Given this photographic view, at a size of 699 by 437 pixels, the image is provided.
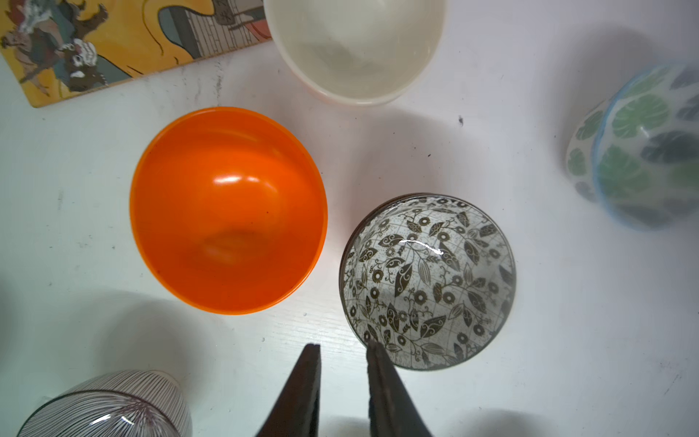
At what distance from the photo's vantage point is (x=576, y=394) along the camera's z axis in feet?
0.923

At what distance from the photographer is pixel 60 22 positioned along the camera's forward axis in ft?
0.589

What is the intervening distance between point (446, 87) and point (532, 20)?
3.86 inches

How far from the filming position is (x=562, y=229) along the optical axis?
0.252m

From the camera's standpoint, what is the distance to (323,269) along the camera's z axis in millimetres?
233

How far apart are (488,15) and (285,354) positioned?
1.144 ft

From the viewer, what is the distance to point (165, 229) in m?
0.154

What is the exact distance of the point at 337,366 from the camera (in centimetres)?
24.7

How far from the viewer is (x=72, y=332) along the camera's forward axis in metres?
0.216

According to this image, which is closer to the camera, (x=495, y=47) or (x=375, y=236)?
(x=375, y=236)

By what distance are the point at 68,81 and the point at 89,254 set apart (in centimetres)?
12.9

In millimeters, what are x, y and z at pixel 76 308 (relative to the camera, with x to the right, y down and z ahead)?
(-235, 77, 214)

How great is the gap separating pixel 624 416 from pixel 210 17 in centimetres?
58.4

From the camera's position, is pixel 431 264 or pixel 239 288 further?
pixel 431 264

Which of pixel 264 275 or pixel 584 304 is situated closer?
pixel 264 275

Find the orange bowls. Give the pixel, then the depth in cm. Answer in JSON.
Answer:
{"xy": [226, 211], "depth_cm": 18.8}

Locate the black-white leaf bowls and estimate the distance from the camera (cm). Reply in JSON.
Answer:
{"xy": [427, 279], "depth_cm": 21.2}

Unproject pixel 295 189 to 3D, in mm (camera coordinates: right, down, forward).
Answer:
(-35, -18, 176)

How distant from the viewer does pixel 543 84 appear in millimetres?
232
